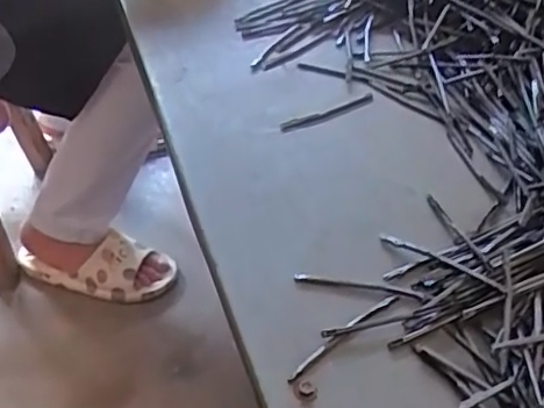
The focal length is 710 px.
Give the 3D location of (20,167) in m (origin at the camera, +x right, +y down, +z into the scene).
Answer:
(-0.422, -0.060, 1.218)

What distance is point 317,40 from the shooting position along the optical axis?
700 mm

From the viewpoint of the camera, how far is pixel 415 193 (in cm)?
53.9

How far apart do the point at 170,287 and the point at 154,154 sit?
1.030 ft

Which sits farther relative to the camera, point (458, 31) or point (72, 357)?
point (72, 357)

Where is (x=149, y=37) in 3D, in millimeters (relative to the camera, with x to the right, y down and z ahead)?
(-114, -154, 668)

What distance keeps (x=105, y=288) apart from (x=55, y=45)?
360 millimetres

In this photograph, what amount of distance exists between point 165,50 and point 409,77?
0.743 ft

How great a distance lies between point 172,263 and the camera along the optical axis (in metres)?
1.137

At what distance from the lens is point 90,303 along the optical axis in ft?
3.484

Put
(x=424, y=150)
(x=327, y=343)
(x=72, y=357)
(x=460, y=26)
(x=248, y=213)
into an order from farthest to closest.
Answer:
(x=72, y=357), (x=460, y=26), (x=424, y=150), (x=248, y=213), (x=327, y=343)

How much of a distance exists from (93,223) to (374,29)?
54.0 cm

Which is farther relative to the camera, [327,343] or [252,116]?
[252,116]

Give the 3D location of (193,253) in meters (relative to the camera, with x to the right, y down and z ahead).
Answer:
(-0.127, 0.081, 1.158)

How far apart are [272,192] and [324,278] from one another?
0.089m

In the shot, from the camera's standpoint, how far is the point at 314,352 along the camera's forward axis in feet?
1.383

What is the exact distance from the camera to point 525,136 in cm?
58.1

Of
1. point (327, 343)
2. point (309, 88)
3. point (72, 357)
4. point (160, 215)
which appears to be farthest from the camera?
point (160, 215)

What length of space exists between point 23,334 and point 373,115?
0.664 meters

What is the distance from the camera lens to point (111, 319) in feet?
3.470

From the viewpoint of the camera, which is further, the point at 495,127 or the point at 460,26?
the point at 460,26

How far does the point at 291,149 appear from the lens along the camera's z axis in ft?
1.859

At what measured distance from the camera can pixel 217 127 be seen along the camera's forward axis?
584 mm
